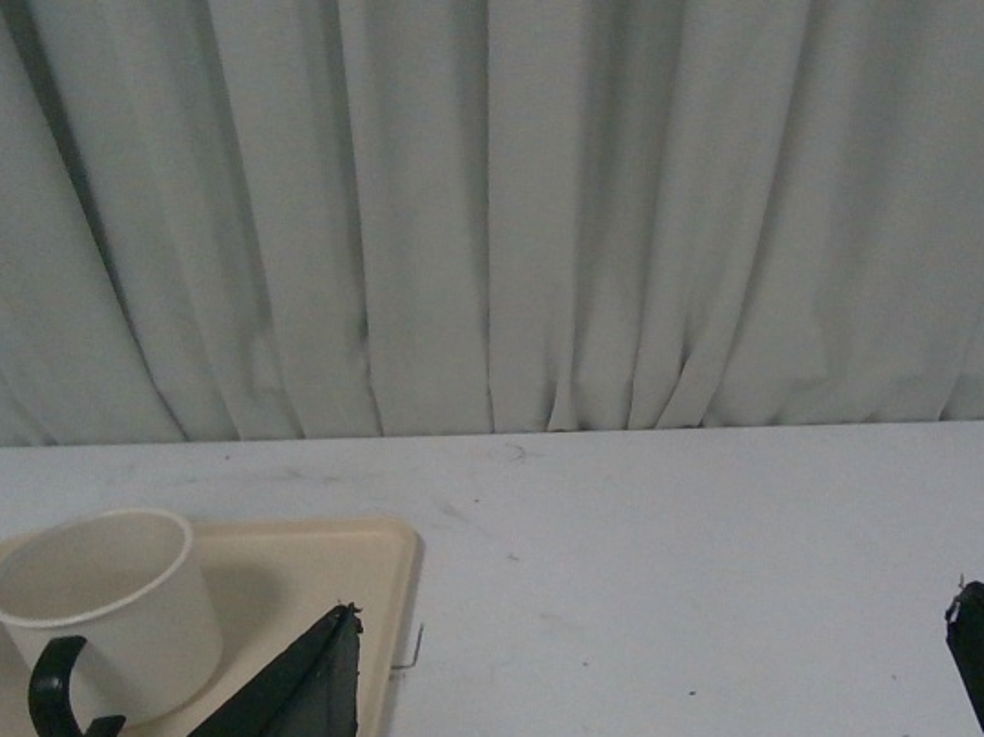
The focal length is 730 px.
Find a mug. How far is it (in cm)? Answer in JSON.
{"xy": [108, 612], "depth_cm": 34.4}
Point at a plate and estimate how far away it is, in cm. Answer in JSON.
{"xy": [375, 557], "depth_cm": 51.9}
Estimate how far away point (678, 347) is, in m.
0.61
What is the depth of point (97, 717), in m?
0.36
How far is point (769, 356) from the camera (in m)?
0.63
